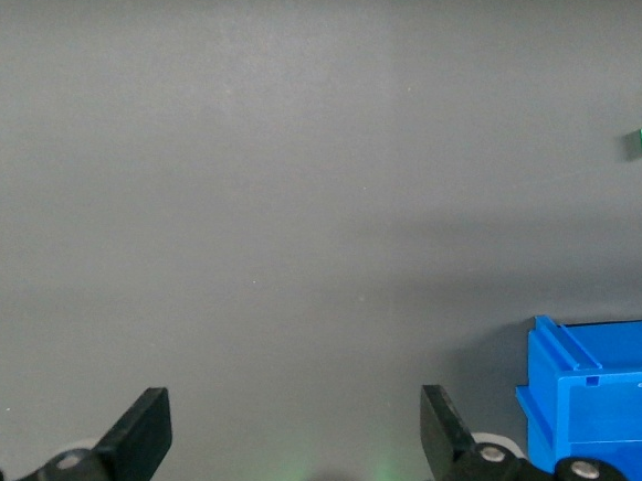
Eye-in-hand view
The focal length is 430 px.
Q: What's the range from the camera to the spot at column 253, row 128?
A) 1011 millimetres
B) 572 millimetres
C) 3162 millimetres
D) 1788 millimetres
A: B
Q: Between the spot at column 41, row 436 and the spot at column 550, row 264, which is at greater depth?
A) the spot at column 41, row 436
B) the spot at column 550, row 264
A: A
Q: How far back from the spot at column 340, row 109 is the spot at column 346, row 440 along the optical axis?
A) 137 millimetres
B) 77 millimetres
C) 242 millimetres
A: A
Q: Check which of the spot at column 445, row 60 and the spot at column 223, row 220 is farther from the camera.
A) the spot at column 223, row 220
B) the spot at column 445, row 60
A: A
